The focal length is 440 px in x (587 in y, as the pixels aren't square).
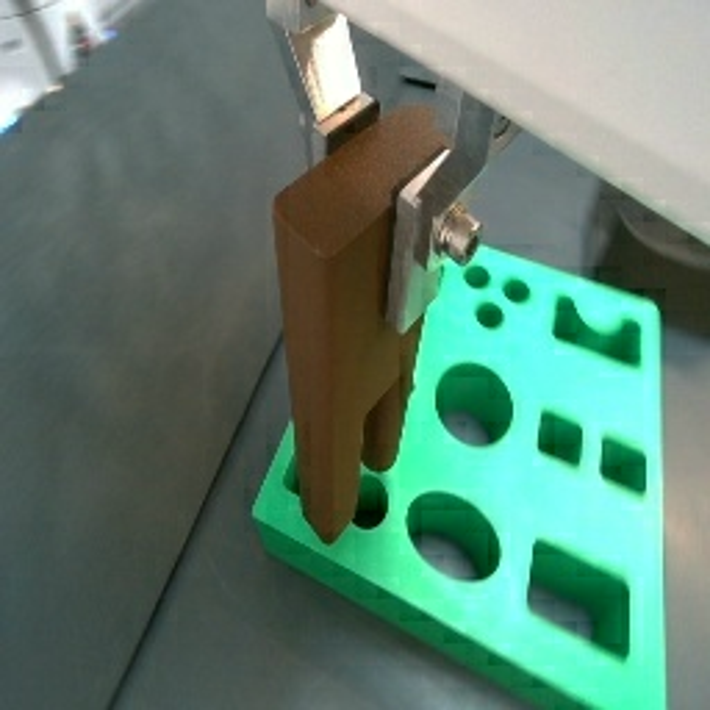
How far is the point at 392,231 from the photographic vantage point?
124 mm

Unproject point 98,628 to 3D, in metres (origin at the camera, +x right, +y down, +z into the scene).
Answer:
(-0.151, 0.124, 0.262)

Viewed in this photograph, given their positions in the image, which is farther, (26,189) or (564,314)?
(564,314)

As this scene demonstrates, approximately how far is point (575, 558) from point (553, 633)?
0.130 ft

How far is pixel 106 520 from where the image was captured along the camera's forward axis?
0.273 meters

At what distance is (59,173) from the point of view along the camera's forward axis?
0.920 feet

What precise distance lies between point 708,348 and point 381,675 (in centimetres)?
35.2

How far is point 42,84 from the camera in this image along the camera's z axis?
0.410m

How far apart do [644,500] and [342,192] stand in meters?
0.256

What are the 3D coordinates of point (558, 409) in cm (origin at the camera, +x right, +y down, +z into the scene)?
(14.6, 2.6, 29.7)

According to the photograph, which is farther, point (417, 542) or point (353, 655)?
point (417, 542)

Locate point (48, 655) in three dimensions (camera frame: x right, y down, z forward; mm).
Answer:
(-169, 126, 243)

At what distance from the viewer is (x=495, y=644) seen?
0.231 m

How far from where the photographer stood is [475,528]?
277 mm

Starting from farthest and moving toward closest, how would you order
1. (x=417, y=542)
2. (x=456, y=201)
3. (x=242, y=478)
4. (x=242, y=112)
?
(x=242, y=112), (x=242, y=478), (x=417, y=542), (x=456, y=201)

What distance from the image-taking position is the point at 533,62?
0.069 metres

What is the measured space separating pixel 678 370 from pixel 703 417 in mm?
35

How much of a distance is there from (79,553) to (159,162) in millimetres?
214

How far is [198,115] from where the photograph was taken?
1.180ft

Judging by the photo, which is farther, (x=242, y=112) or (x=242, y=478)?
(x=242, y=112)

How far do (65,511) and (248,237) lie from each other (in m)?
0.208

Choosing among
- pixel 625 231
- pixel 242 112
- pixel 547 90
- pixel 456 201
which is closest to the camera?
pixel 547 90

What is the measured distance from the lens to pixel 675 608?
283mm
